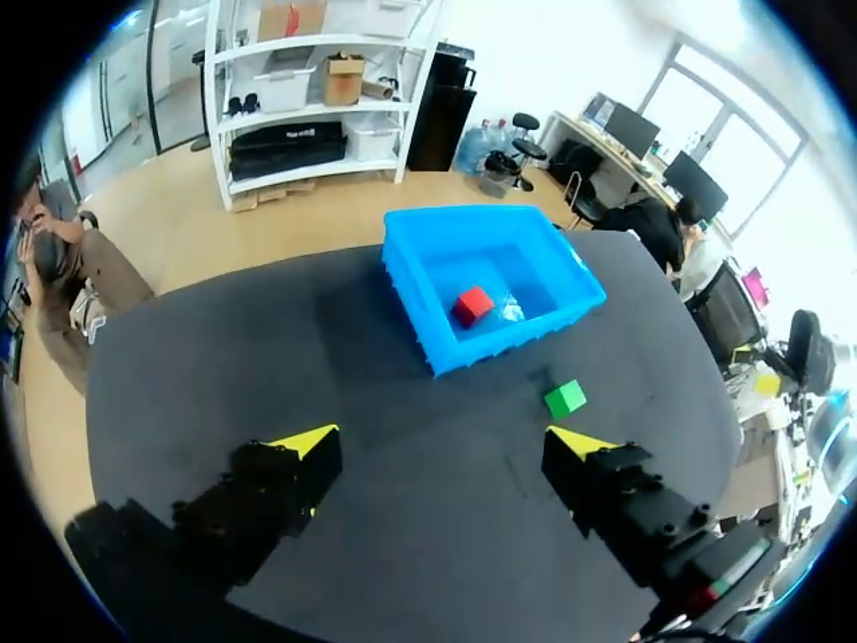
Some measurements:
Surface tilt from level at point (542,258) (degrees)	88 deg
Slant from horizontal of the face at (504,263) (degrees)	3 deg
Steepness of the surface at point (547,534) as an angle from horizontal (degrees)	0 deg
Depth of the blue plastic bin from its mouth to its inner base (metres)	0.068 m
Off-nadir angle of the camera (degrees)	35 deg
